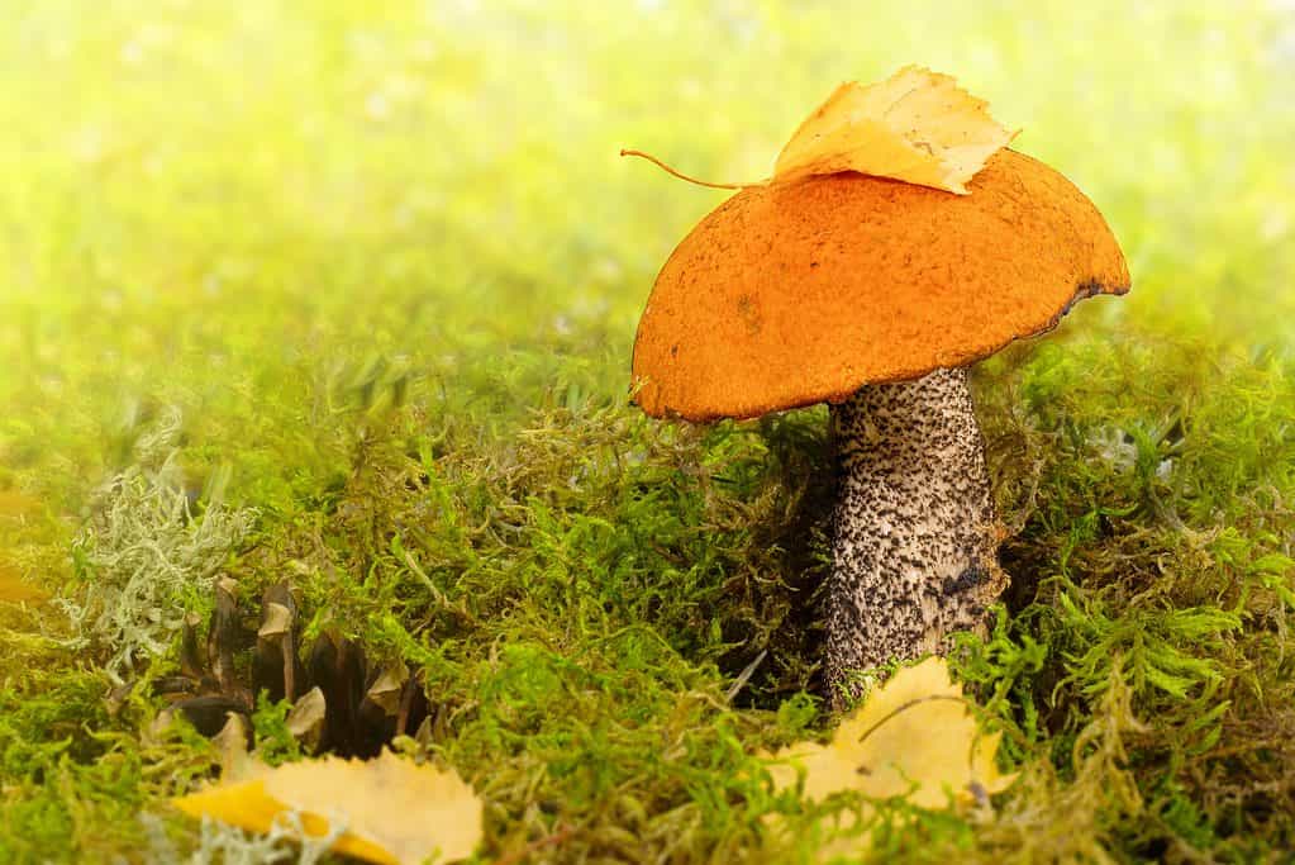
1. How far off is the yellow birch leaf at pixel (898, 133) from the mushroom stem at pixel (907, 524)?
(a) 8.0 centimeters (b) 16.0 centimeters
a
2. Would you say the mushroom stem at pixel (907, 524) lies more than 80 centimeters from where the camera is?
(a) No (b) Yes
a
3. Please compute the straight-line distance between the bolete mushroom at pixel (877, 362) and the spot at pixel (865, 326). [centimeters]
0.7 centimeters.
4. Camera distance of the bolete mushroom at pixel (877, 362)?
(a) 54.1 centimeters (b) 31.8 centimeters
b
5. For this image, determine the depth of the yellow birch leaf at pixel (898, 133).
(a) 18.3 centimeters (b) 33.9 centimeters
b
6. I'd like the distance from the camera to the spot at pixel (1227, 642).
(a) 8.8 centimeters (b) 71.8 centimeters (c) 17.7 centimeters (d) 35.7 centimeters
d
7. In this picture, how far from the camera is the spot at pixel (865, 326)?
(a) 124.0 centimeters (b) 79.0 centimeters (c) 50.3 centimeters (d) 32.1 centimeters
d
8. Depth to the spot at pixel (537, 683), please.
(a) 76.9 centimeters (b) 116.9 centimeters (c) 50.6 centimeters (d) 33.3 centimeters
d
